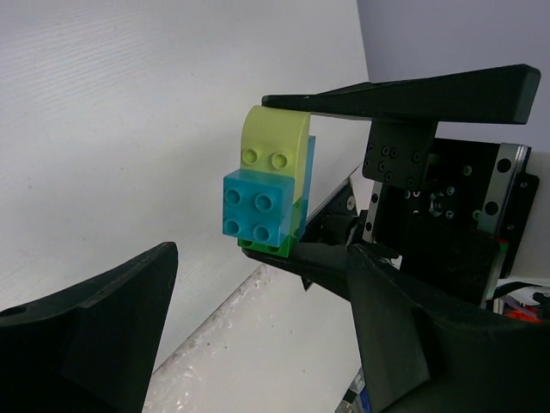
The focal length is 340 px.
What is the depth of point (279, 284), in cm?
56.7
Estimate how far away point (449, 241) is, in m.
0.166
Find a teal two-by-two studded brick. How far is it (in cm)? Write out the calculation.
Location: (256, 197)
Endpoints: (252, 241), (261, 172)
Size in pixels = sqrt((261 - 252)**2 + (241 - 172)**2) = 70 px
Actual size ~ 3.4 cm
Distance = focal length * actual size / size in pixels = 340 * 3.4 / 70 = 16.5 cm
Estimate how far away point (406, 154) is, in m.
0.192
